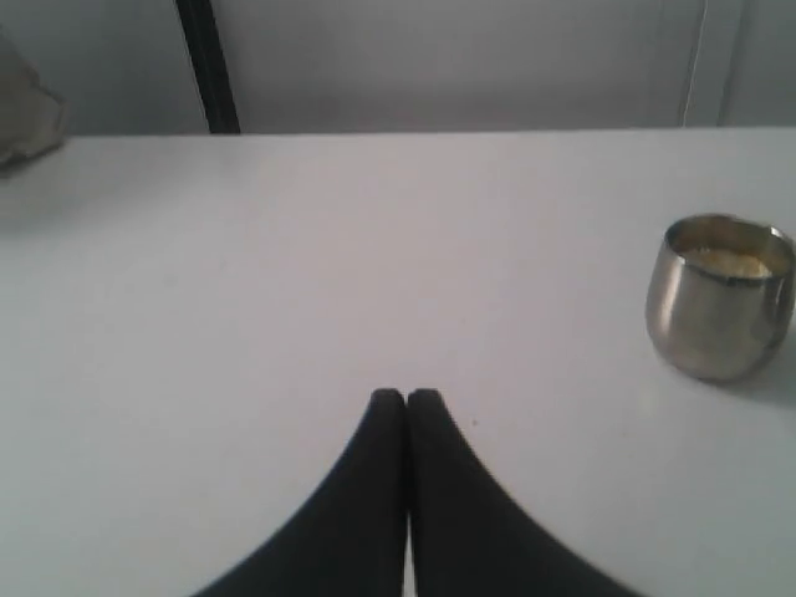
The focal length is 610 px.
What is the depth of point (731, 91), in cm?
101.6
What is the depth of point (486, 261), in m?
0.48
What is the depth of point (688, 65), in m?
0.99
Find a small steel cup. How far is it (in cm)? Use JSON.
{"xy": [719, 314], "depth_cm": 32.0}
